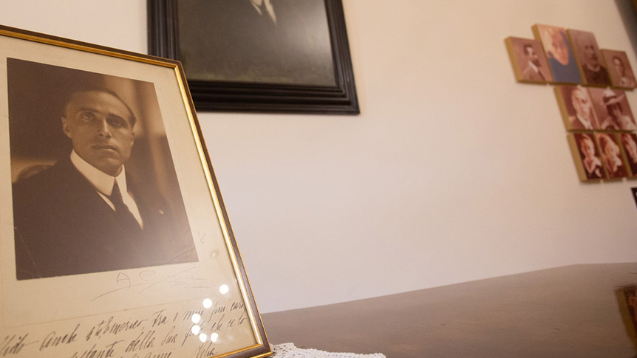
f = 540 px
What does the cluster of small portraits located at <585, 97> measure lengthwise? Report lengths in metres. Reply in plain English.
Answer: The longest side of the cluster of small portraits located at <585, 97> is approximately 0.66m.
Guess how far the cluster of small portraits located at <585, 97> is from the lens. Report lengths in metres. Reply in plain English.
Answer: The cluster of small portraits located at <585, 97> appears at a camera distance of 1.99m.
